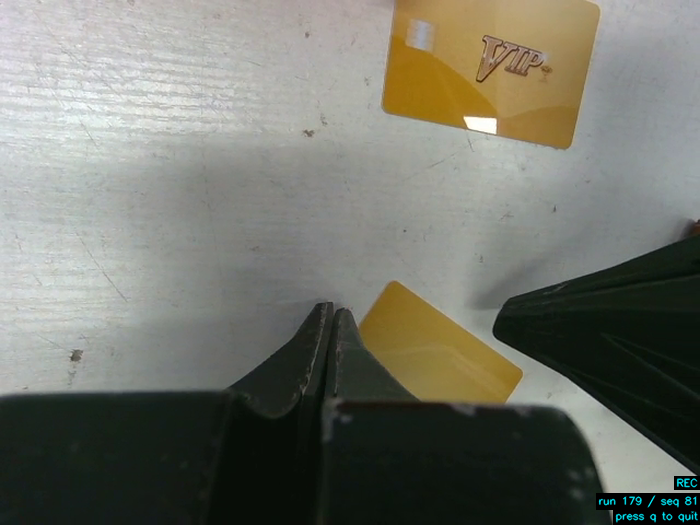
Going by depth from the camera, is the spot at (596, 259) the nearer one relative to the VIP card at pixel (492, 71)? No
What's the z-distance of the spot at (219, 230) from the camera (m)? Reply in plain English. Estimated at 0.133 m.
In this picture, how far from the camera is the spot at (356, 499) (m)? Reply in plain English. Somewhere near 0.029 m.
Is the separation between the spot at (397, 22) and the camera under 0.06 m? No
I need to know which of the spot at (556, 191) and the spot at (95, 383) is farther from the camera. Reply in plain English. The farther one is the spot at (556, 191).
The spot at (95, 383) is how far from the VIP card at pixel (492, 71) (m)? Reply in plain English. Around 0.168 m.
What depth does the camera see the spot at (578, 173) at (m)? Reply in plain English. Its depth is about 0.178 m.
